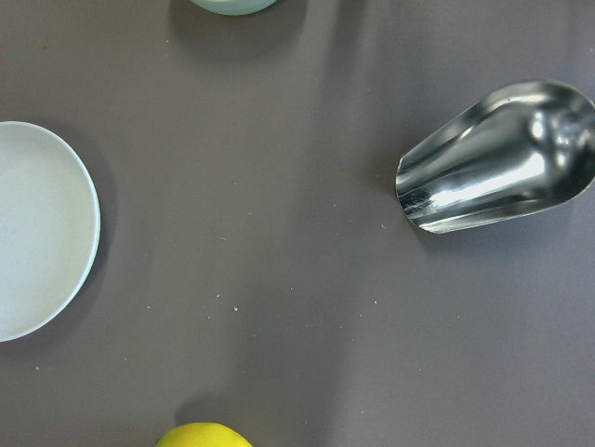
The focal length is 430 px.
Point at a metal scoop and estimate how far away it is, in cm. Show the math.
Position in the image: (497, 158)
Opposite edges: (483, 99), (511, 218)
Size in the image = √((511 - 483)² + (218 - 99)²) = 122 px
True size ≈ 9.1 cm
Distance from the camera = focal length · true size / size in the image = 430 · 9.1 / 122 = 32.1 cm
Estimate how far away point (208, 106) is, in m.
0.395
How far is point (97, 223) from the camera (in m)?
0.386
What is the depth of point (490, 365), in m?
0.329
